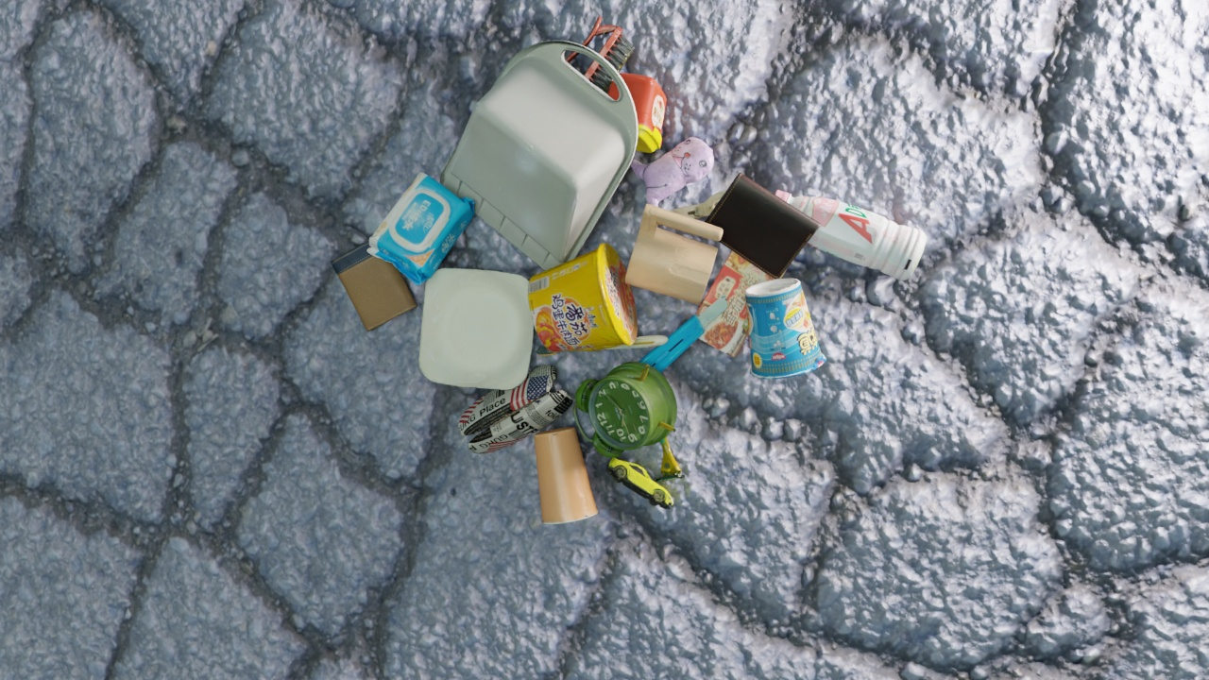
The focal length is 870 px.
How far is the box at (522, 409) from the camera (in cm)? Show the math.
Opposite edges: (468, 447), (567, 393)
True span across the line of sight ≈ 15.7 cm
Apparent span = √((567 - 468)² + (447 - 393)²) = 113 px
Distance = focal length × true span / apparent span = 870 × 15.7 / 113 = 120.9 cm
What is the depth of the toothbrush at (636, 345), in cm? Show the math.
Opposite edges: (537, 350), (667, 340)
True span across the line of sight ≈ 17.7 cm
Apparent span = √((667 - 537)² + (350 - 340)²) = 130 px
Distance = focal length × true span / apparent span = 870 × 17.7 / 130 = 118.5 cm
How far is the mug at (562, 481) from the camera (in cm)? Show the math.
Opposite edges: (550, 430), (571, 522)
True span across the line of sight ≈ 13.0 cm
Apparent span = √((571 - 550)² + (522 - 430)²) = 94 px
Distance = focal length × true span / apparent span = 870 × 13.0 / 94 = 120.3 cm
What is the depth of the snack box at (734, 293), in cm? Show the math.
Opposite edges: (750, 263), (711, 346)
True span across the line of sight ≈ 12.3 cm
Apparent span = √((750 - 711)² + (346 - 263)²) = 92 px
Distance = focal length × true span / apparent span = 870 × 12.3 / 92 = 116.3 cm
